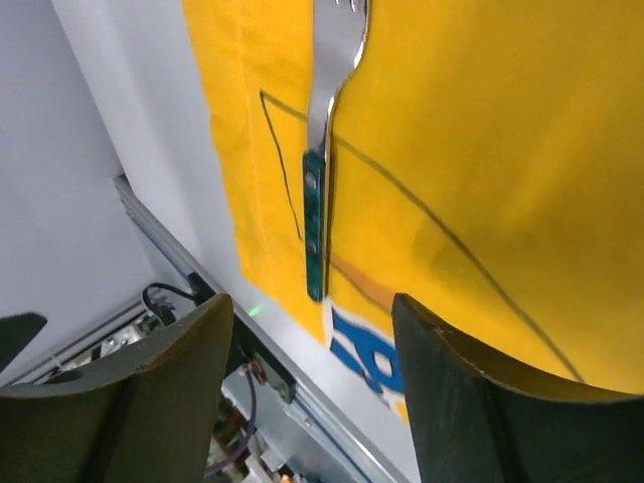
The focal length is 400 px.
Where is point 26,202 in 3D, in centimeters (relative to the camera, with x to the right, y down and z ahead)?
(-39.2, -5.6, 51.7)

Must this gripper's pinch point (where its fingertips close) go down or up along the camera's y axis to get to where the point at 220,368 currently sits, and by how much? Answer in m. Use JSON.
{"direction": "down", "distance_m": 0.020}

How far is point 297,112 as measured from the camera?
168 mm

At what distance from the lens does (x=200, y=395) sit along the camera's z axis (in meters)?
0.107

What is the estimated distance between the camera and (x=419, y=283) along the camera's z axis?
0.561ft

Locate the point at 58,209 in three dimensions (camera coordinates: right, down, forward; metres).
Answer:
(-0.374, -0.050, 0.555)

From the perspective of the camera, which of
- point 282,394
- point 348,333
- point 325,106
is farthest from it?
point 282,394

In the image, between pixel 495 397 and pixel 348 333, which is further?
pixel 348 333

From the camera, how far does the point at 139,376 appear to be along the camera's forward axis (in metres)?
0.073

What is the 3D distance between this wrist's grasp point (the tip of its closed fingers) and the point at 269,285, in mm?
172

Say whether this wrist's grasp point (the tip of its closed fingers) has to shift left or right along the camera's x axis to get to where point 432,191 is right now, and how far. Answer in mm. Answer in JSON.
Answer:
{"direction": "right", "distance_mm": 42}

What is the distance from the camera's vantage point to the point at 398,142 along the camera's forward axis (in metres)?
0.136

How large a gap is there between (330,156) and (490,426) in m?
0.125

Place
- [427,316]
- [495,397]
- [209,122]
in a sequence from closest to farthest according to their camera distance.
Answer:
[495,397], [427,316], [209,122]

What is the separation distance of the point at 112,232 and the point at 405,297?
633 mm

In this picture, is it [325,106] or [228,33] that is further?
[228,33]

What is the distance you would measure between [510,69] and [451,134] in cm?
2.6

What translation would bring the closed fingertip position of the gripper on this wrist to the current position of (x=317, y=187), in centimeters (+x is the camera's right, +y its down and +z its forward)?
(0.2, -4.6, 2.9)

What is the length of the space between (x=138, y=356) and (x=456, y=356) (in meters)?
0.070

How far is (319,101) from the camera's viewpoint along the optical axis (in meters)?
0.152

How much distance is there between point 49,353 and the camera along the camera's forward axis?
70.0 cm

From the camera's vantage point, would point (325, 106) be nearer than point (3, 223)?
Yes

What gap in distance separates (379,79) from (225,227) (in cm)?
22.0

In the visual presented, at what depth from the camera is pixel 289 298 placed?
0.298 meters

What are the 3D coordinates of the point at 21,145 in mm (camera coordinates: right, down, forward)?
(-363, -120, 471)

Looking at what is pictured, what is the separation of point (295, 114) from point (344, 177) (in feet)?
0.113

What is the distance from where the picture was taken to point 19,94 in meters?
0.438
